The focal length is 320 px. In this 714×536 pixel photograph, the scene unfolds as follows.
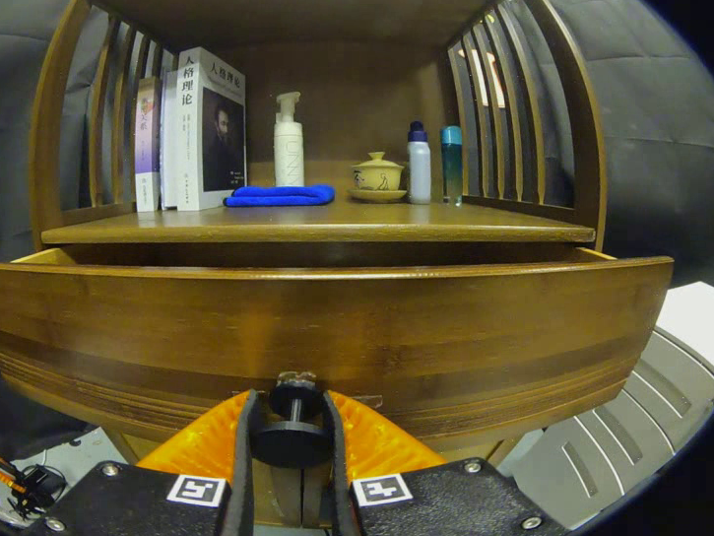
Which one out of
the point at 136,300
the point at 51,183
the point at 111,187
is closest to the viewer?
the point at 136,300

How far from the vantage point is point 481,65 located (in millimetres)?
377

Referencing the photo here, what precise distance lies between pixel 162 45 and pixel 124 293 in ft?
1.871

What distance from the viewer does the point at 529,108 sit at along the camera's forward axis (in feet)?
1.007

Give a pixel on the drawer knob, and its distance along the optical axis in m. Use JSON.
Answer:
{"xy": [291, 434], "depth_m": 0.098}

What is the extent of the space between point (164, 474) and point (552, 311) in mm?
169

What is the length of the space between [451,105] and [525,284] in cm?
54.2

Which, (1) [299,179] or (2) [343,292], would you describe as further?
(1) [299,179]

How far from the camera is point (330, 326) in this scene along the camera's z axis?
127 mm

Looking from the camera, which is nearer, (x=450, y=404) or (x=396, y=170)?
(x=450, y=404)

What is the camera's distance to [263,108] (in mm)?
495

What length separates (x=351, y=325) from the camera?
5.04 inches

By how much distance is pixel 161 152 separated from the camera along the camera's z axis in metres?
0.353

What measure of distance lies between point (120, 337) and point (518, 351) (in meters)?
0.193

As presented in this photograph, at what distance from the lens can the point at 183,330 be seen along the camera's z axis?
0.122 metres

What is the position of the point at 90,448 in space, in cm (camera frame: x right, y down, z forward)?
(-81.9, 71.6, 61.3)

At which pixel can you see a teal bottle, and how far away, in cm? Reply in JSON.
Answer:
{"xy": [452, 164], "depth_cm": 46.7}

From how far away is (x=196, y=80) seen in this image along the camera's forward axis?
12.33 inches

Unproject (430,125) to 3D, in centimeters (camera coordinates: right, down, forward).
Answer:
(14.9, -29.4, 53.2)
